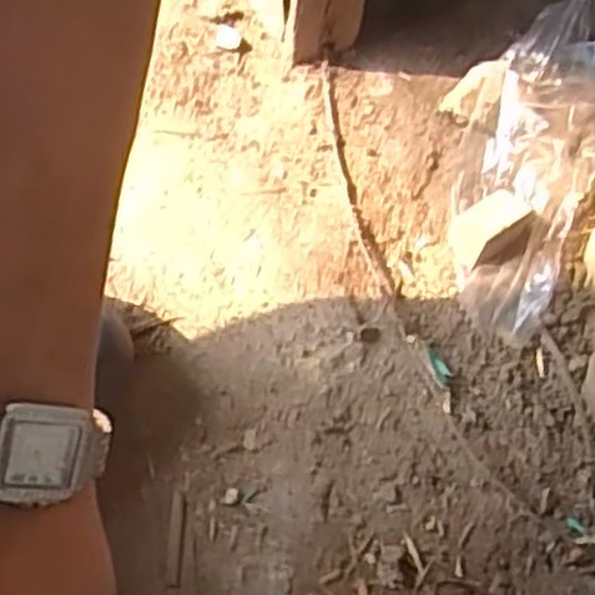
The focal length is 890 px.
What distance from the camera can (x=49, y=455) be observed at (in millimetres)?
245

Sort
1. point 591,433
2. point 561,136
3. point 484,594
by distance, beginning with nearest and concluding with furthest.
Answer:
point 484,594 < point 591,433 < point 561,136

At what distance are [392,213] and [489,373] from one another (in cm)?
12.2

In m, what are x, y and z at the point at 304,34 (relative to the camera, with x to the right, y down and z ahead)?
(0.005, -0.173, 0.597)

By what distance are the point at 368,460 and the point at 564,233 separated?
7.61 inches

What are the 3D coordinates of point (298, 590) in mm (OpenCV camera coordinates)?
(1, 158, 479)

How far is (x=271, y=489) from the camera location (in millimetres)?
500

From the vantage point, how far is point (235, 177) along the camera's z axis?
58.2 cm

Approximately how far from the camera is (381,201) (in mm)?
583

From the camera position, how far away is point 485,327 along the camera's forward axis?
0.555 m

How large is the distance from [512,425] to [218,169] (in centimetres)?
24.8

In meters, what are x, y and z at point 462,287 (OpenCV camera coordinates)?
(0.105, -0.006, 0.564)

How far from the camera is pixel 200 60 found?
2.033 ft

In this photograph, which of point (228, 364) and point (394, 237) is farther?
point (394, 237)

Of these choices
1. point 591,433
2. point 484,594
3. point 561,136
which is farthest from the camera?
point 561,136

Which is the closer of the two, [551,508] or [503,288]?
[551,508]

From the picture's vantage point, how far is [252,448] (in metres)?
0.511

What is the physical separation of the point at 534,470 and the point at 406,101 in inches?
10.25

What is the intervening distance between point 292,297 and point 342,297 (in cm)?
3.1

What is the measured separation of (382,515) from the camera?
500 millimetres

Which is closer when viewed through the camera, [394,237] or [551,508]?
[551,508]

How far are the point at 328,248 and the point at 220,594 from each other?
0.216m

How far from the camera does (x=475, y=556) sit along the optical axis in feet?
1.616
